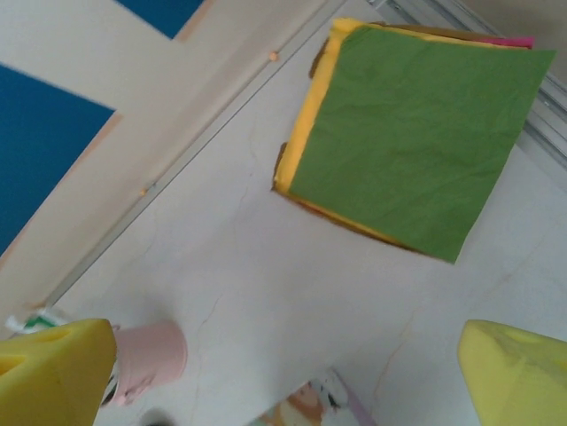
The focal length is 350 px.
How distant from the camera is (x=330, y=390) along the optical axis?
0.371 metres

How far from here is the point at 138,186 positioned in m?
0.623

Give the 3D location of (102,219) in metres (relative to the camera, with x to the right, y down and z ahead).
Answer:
(-0.335, 0.012, 0.646)

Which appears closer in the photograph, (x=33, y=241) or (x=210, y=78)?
(x=210, y=78)

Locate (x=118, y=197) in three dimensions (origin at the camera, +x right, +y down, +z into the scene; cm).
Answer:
(-29.2, -2.8, 61.9)

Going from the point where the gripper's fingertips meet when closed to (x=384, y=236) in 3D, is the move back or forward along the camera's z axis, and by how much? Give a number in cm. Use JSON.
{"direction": "forward", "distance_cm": 24.9}

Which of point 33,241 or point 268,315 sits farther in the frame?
point 33,241

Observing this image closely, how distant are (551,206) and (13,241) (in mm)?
754

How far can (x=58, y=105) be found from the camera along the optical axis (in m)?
0.431

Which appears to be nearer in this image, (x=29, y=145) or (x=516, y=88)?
(x=516, y=88)

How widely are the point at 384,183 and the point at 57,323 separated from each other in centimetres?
39.1

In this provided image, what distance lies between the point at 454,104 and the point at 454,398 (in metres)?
0.289

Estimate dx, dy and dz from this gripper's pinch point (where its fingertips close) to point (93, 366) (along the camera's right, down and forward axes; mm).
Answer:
(-48, 5, -8)

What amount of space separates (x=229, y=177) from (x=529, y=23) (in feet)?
1.283

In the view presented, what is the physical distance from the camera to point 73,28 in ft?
1.223

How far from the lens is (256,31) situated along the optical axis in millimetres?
482

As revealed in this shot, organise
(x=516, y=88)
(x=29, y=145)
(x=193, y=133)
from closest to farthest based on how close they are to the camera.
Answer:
1. (x=516, y=88)
2. (x=29, y=145)
3. (x=193, y=133)

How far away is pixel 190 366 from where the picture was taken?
0.517 meters

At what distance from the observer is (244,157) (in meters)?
0.512

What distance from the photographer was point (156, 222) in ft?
1.945

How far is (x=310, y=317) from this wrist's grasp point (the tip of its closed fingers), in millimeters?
352

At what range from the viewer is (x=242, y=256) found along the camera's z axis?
19.43 inches

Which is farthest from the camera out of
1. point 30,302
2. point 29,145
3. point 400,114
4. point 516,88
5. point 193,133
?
point 30,302

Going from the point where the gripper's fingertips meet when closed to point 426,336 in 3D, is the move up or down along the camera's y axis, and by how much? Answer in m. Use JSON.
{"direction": "down", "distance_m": 0.096}

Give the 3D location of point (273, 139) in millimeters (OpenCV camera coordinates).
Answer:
(-12, -103, 491)

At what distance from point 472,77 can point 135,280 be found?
571mm

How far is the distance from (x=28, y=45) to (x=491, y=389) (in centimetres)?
47.8
